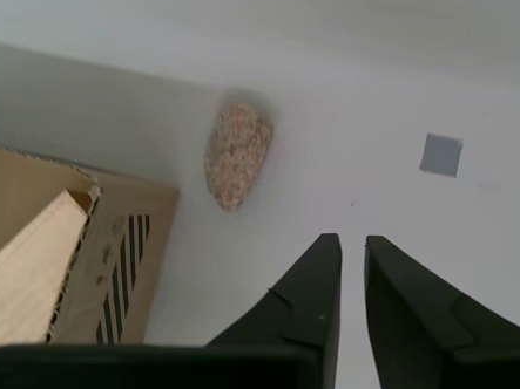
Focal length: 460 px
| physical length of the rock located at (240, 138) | 6.8 centimetres |
